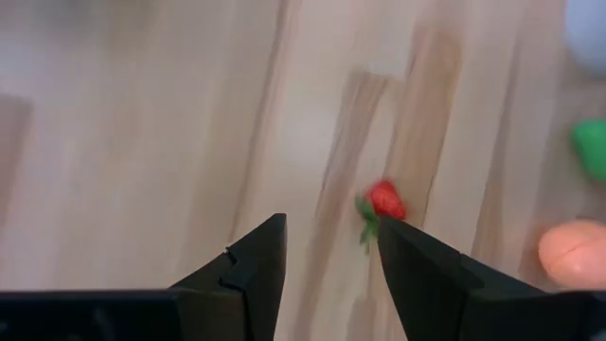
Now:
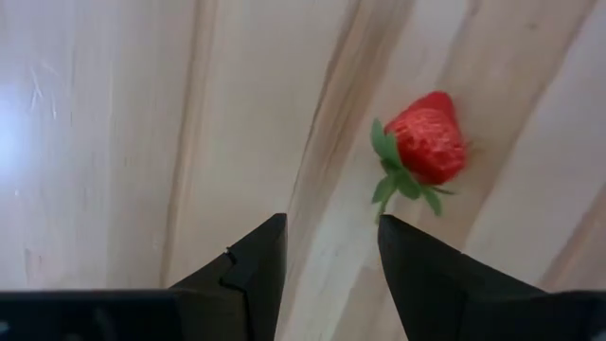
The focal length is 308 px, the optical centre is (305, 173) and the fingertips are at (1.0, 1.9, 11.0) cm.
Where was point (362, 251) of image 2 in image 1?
[356, 285]
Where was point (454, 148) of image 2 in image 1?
[400, 205]
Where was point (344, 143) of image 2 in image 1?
[336, 217]
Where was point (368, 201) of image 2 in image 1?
[357, 244]
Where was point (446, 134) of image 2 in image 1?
[394, 198]
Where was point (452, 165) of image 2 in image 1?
[400, 213]
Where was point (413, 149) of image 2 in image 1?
[380, 206]
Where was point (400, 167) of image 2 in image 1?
[374, 218]
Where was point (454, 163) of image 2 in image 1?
[401, 212]
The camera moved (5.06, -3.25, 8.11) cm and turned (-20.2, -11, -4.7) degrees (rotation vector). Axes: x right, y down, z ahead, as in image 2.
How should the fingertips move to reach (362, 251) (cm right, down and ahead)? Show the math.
Same point in image 1: (356, 285)
Lens distortion: small
With the camera's turn undone = (356, 285) rotated by (20.2, 11, 4.7) degrees = (410, 180)
Shift in y = 180 - 251 = -71 px
Pixels from centre = 180 - 173 = 7 px
Depth = (focal length · move down - pixels from centre · move ahead) / shift = (308 · (-3.25) - 7 · 8.11) / (-71) = (-1001 - 56.77) / (-71) = -1057.77 / (-71) = 14.9 cm
Right of the camera = (x - centre x) · depth / focal length = (362 - 305) · 14.9 / 308 = 2.8 cm
Down from the camera = (y - centre y) · depth / focal length = (251 - 173) · 14.9 / 308 = 3.8 cm
Offset = (right, down, depth) - fingertips = (2.8, 3.8, 14.9) - (1.0, 1.9, 11.0) = (1.8, 1.9, 3.9) cm
If I closed now, would that point be between the fingertips? no
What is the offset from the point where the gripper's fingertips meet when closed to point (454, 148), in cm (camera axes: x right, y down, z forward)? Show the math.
Same point in image 1: (400, 205)
Lens distortion: small
With the camera's turn undone = (400, 205) rotated by (20.2, 11, 4.7) degrees = (475, 104)
Shift in y = 104 - 148 = -44 px
Pixels from centre = 104 - 173 = -69 px
Depth = (focal length · move down - pixels from centre · move ahead) / shift = (308 · (-3.25) - (-69) · 8.11) / (-44) = (-1001 - (-559.59)) / (-44) = -441.41 / (-44) = 10.0 cm
Right of the camera = (x - centre x) · depth / focal length = (454 - 305) · 10.0 / 308 = 4.8 cm
Down from the camera = (y - centre y) · depth / focal length = (148 - 173) · 10.0 / 308 = -0.8 cm
Offset = (right, down, depth) - fingertips = (4.8, -0.8, 10.0) - (1.0, 1.9, 11.0) = (3.8, -2.7, -1.0) cm
If I closed now, would that point be between the fingertips? no
